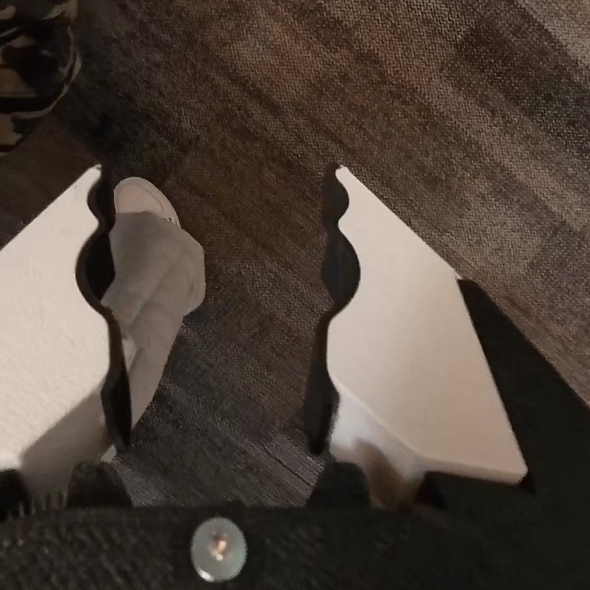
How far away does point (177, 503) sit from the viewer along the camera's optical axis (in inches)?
42.22

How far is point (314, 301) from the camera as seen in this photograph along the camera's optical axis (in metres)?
1.013

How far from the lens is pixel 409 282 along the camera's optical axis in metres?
0.095

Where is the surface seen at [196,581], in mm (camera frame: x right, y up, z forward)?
(-10, -27, 52)

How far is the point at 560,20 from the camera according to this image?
958mm

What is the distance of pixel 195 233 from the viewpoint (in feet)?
3.049

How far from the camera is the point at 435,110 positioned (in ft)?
3.143

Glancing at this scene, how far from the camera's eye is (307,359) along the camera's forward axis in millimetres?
1044

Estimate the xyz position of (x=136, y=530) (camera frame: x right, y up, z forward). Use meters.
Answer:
(-0.017, -0.024, 0.054)

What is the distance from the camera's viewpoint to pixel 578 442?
7.5cm

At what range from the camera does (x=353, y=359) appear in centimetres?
8.0
